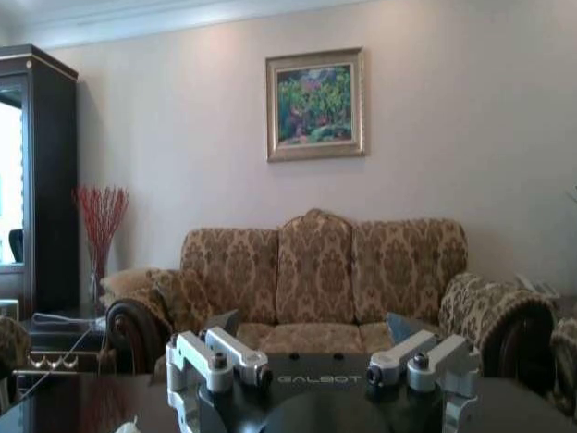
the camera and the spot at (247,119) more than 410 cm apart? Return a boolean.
false
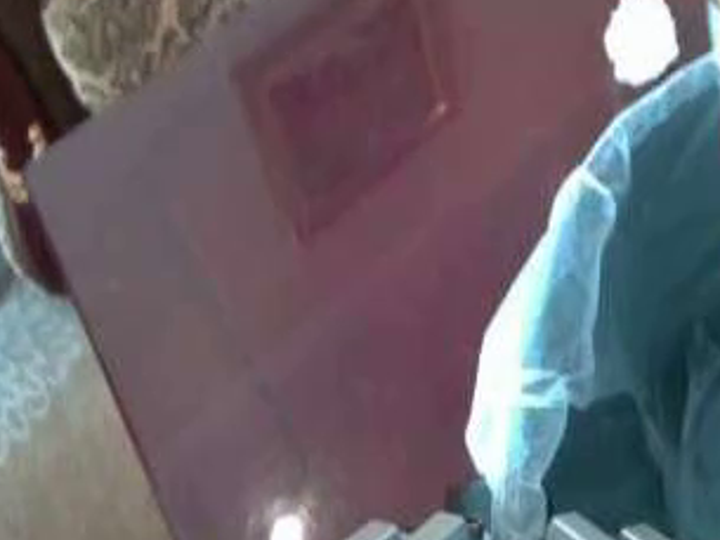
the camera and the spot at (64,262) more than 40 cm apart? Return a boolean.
true
